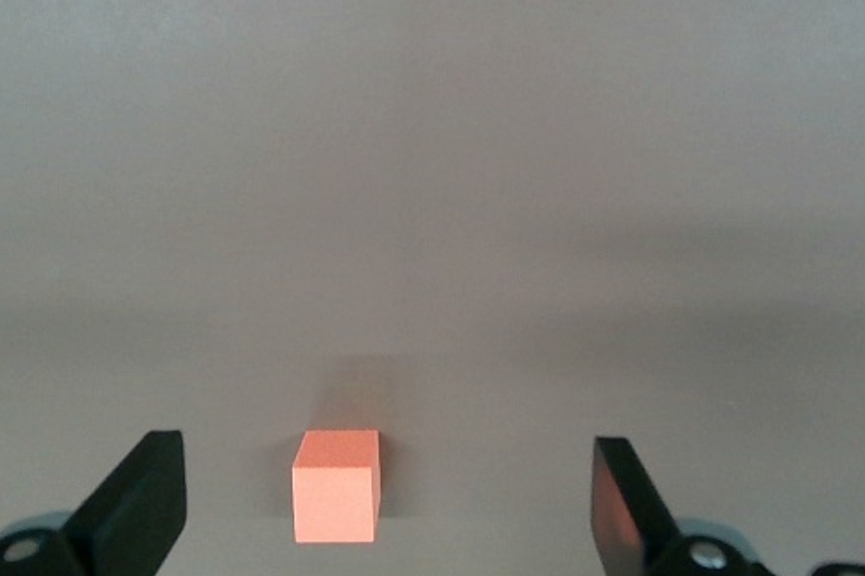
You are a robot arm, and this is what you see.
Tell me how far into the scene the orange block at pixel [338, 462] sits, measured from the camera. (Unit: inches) Approximately 21.0 inches.
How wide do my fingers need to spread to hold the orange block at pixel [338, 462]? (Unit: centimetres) Just about 6.5 centimetres.
